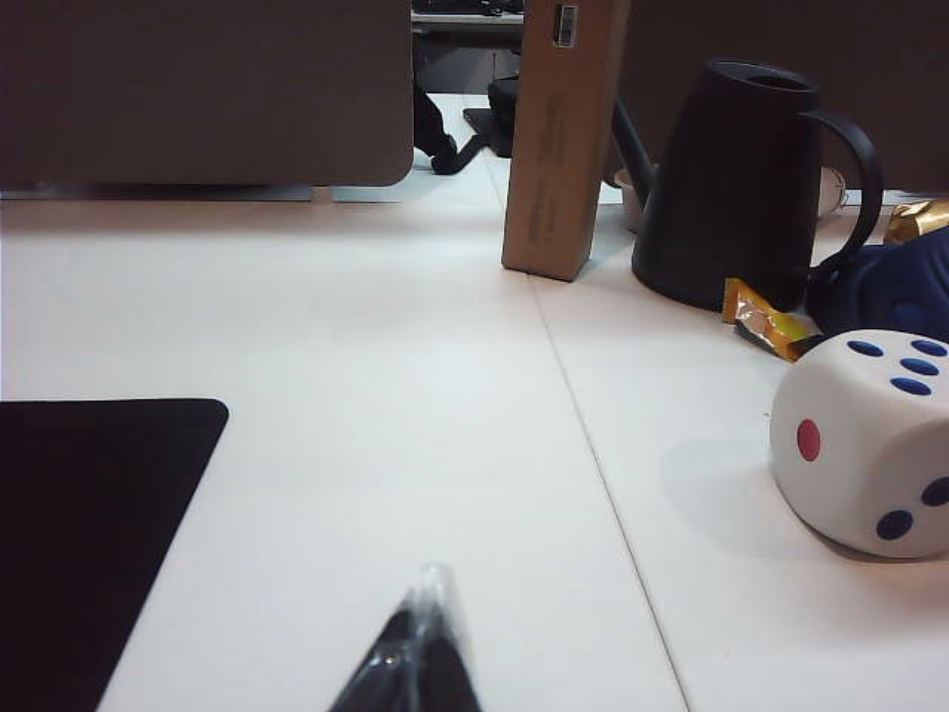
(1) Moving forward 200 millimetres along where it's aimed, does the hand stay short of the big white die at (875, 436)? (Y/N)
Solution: N
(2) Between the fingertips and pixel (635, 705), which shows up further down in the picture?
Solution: pixel (635, 705)
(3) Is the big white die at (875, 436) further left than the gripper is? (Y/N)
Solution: N
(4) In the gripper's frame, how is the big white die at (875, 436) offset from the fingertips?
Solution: right by 167 millimetres, down by 94 millimetres, forward by 162 millimetres
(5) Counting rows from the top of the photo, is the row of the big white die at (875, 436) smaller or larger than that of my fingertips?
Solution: smaller
